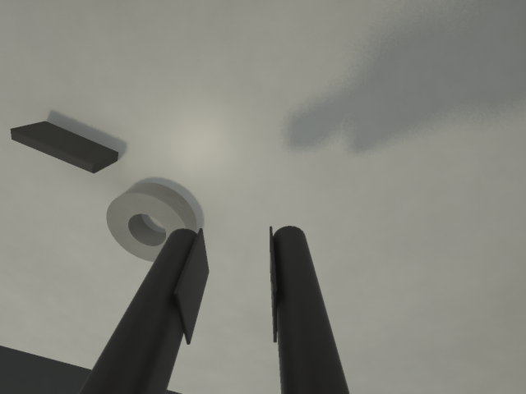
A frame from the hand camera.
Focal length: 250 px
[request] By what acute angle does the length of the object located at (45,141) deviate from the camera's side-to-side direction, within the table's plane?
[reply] 23°
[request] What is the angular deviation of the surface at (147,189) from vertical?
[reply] 0°
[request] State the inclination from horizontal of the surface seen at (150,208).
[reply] 0°
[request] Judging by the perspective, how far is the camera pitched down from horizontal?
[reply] 61°
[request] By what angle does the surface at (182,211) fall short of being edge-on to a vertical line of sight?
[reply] 1°
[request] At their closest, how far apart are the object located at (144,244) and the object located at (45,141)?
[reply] 2.2 cm
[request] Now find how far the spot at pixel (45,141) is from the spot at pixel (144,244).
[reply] 9.9 cm
